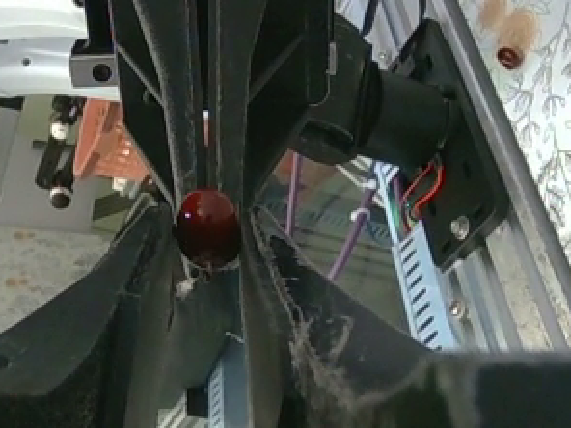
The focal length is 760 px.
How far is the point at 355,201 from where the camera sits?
0.652m

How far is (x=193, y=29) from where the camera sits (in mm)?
162

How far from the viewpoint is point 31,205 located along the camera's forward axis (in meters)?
2.461

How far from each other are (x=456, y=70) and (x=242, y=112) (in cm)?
40.9

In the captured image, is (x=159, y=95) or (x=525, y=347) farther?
(x=525, y=347)

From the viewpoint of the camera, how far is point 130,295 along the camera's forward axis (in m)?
0.096

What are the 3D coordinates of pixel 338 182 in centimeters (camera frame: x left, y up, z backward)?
(-4.6, 3.0, -68.6)

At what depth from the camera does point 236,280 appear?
2.849 feet

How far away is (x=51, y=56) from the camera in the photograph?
46.9 centimetres

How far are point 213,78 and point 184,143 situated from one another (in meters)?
0.016

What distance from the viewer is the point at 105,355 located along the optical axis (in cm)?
7.8

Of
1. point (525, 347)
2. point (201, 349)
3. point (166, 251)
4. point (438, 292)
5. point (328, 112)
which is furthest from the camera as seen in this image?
point (201, 349)

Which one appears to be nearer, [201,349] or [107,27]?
[107,27]

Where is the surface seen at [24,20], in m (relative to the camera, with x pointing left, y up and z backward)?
(0.139, 0.103, -0.383)

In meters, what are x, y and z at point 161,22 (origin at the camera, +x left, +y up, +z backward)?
(0.027, 0.042, -0.161)

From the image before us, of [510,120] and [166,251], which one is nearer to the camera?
[166,251]

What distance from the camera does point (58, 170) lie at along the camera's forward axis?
1535 mm

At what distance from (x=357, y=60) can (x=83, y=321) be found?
42.2cm

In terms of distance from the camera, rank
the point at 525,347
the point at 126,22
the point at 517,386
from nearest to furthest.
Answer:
1. the point at 517,386
2. the point at 126,22
3. the point at 525,347

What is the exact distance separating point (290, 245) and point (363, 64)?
15.63 inches

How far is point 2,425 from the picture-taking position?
41 mm

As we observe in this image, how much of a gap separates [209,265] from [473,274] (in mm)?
369

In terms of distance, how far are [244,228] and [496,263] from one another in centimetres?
36.7
